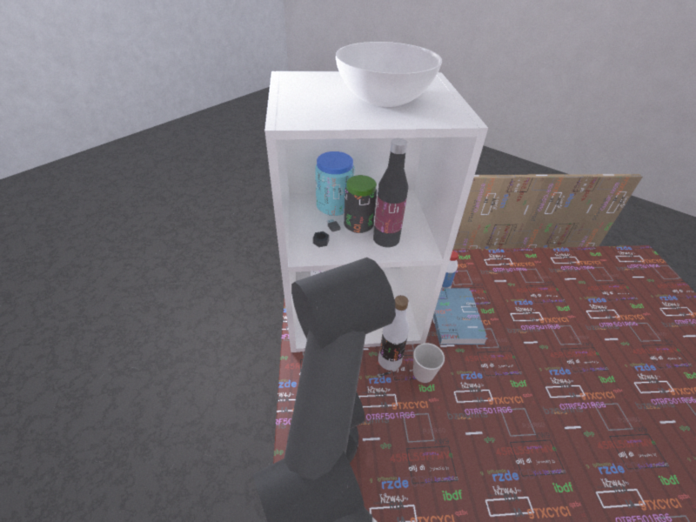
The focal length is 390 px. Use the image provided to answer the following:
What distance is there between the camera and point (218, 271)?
2145 mm

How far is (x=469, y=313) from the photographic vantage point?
3.522 feet

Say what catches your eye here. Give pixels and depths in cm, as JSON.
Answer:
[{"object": "cup", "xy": [428, 360], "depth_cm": 96.2}, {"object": "bottle", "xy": [391, 197], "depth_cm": 75.4}, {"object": "book", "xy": [458, 318], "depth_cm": 105.9}, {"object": "bowl", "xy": [389, 61], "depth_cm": 72.8}]

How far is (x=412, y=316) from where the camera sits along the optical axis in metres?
1.075

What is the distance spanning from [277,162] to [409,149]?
41.7cm

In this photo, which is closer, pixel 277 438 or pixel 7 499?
pixel 277 438

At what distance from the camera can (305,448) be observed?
1.375 ft

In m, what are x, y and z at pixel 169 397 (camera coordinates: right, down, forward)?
(-0.744, 0.567, 1.604)

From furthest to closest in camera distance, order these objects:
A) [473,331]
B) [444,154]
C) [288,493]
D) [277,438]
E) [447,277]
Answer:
1. [447,277]
2. [473,331]
3. [277,438]
4. [444,154]
5. [288,493]

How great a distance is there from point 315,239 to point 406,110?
319mm

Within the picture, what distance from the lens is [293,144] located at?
894 millimetres

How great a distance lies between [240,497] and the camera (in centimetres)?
134.7

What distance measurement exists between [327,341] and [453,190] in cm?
44.4

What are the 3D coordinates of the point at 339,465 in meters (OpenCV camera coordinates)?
(-0.009, 0.225, 0.424)

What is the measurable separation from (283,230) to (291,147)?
27.3cm

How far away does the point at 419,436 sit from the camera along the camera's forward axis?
2.782 ft

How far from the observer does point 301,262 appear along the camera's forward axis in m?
0.798
